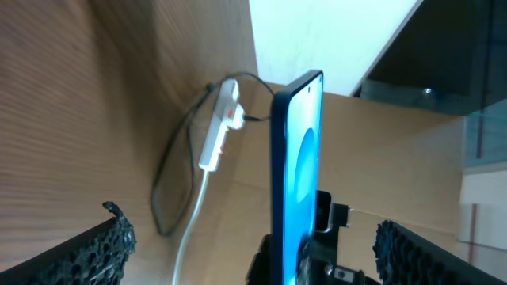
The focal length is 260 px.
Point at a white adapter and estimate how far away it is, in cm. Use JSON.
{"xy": [227, 119], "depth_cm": 54.2}
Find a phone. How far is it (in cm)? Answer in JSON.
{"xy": [296, 107], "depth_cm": 11.6}
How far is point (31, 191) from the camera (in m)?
0.18
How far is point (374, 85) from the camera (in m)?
1.01
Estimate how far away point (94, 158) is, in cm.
23.8
